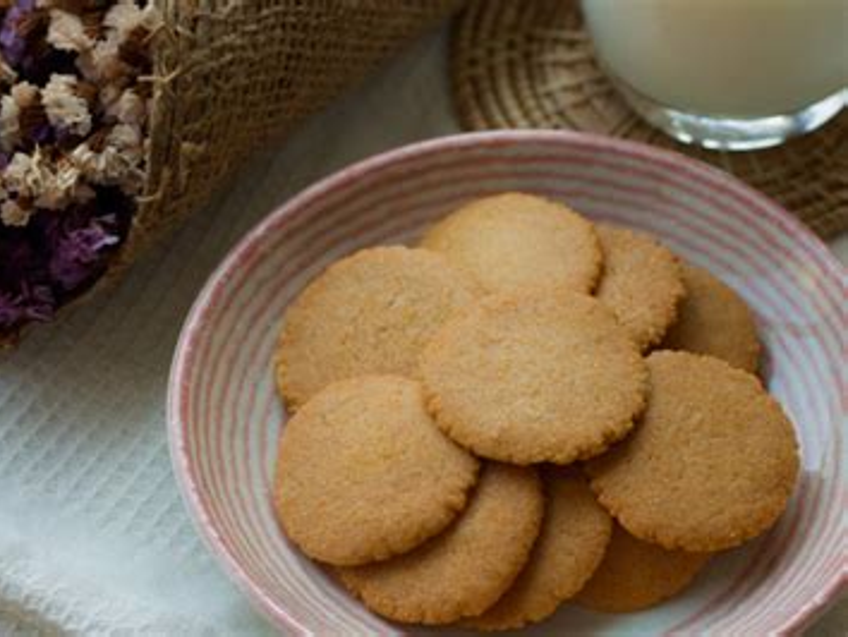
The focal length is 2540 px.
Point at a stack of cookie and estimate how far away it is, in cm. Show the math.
Position in the image: (523, 420)
Edge pixels: (288, 425), (786, 420)
Span in the image = sqrt((786 - 288)^2 + (425 - 420)^2) = 498 px
Real span: about 13.4 cm
Depth = focal length * real span / span in the image = 2540 * 13.4 / 498 = 68.3 cm
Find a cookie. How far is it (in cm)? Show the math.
Position in the image: (535, 379)
Edge pixels: (422, 374), (645, 381)
Span in the image = sqrt((645 - 422)^2 + (381 - 374)^2) = 223 px
Real span: about 6.0 cm
Depth = focal length * real span / span in the image = 2540 * 6.0 / 223 = 68.3 cm
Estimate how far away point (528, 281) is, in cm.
71.9
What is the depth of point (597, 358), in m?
0.687
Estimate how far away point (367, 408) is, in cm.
69.6
